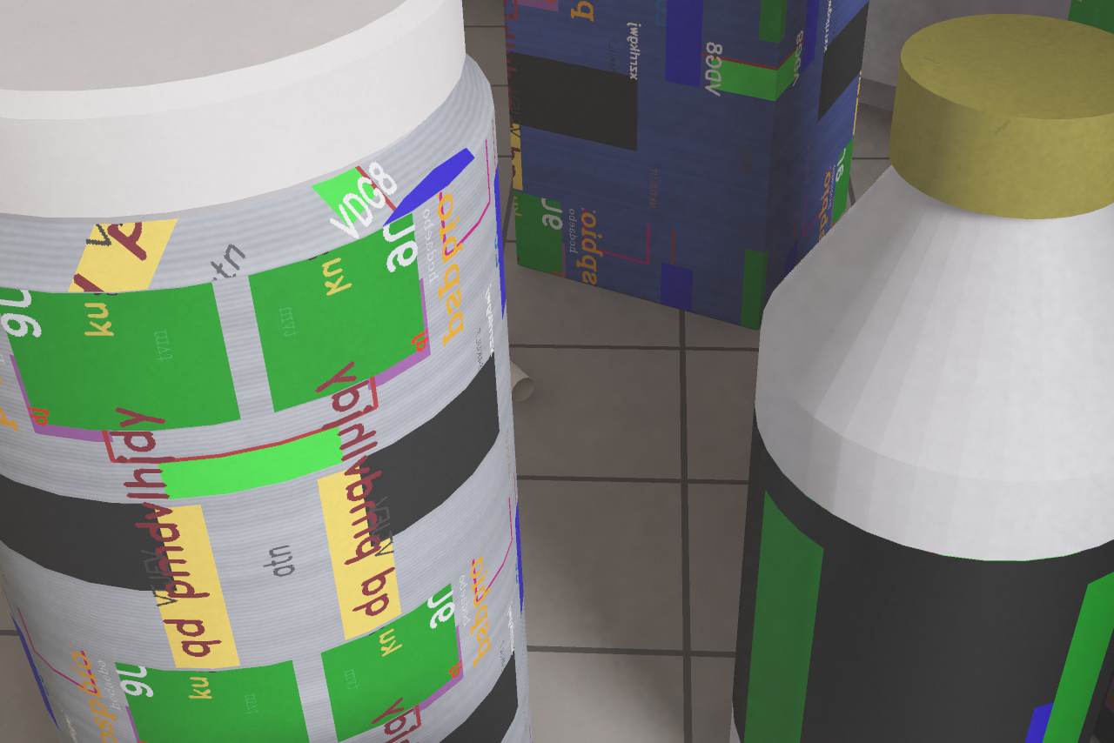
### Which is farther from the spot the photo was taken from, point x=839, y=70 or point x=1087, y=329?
Of the two, point x=839, y=70 and point x=1087, y=329, the farther is point x=839, y=70.

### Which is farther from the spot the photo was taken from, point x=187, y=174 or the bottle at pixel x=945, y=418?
Of the two, point x=187, y=174 and the bottle at pixel x=945, y=418, the farther is the bottle at pixel x=945, y=418.

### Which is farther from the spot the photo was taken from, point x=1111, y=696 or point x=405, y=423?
Of the two, point x=1111, y=696 and point x=405, y=423, the farther is point x=1111, y=696.

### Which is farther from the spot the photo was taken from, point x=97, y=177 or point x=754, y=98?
Of the two, point x=97, y=177 and point x=754, y=98, the farther is point x=754, y=98.

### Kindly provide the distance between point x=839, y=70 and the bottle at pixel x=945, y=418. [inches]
A straight line from point x=839, y=70 to the bottle at pixel x=945, y=418 would be 8.2 inches long.

